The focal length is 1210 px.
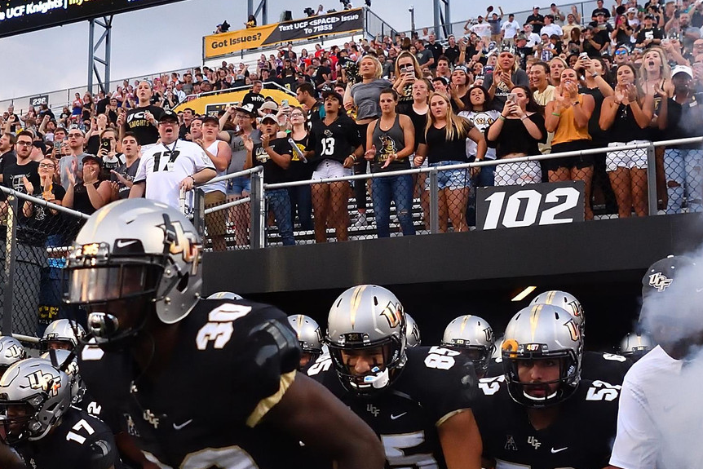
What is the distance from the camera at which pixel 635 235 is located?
11.1 metres

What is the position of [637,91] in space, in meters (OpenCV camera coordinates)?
(2.44, -1.21, 10.74)

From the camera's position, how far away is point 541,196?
1148 centimetres

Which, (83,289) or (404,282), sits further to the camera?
(404,282)

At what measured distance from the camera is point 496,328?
13.2 meters

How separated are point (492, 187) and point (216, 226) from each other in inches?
125

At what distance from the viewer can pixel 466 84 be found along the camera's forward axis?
13.7 m

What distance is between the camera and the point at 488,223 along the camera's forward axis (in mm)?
11761

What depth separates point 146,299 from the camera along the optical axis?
3.64m

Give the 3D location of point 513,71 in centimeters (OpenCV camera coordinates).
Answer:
(176, -177, 1365)

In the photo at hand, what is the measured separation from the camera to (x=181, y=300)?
12.1ft

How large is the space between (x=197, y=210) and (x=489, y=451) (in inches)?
281

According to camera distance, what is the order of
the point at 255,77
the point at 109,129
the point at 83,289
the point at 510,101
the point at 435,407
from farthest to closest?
the point at 255,77
the point at 109,129
the point at 510,101
the point at 435,407
the point at 83,289

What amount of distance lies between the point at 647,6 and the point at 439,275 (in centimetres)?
614

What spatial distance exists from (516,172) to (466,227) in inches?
28.5

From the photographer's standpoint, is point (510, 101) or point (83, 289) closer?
point (83, 289)

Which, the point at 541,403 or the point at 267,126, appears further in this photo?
the point at 267,126

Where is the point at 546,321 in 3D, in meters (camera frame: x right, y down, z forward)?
(0.87, 0.39, 5.43)

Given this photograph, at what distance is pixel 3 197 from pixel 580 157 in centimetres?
561

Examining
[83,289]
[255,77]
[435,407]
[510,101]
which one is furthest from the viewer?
[255,77]

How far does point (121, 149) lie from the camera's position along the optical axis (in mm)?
13736

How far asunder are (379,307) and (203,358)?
1.98 meters

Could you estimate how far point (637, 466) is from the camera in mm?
4579
